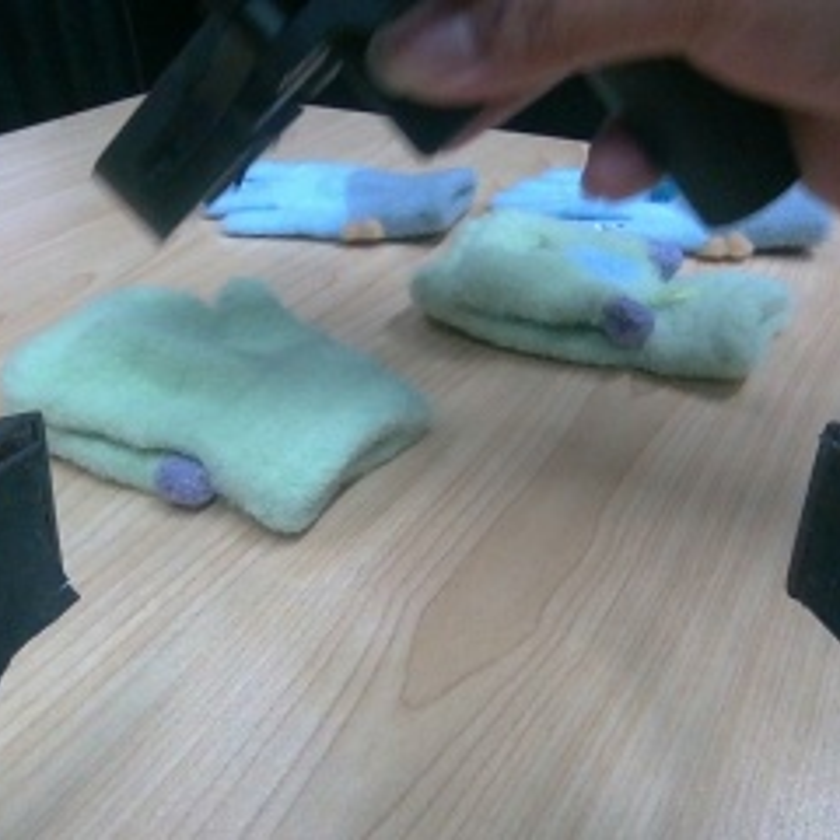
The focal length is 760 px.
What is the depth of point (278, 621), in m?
0.166
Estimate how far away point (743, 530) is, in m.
0.183
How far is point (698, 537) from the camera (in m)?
0.182
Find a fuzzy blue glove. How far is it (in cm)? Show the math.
Pixel: (789, 225)
Edge pixels: (494, 202), (826, 227)
Span in the image = √((826 - 494)² + (227 - 202)²) = 333 px
Physical span ≈ 13.5 cm
Distance from the camera = focal length × physical span / span in the image = 760 × 13.5 / 333 = 30.8 cm
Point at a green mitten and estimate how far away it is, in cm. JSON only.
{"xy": [208, 400], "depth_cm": 20.5}
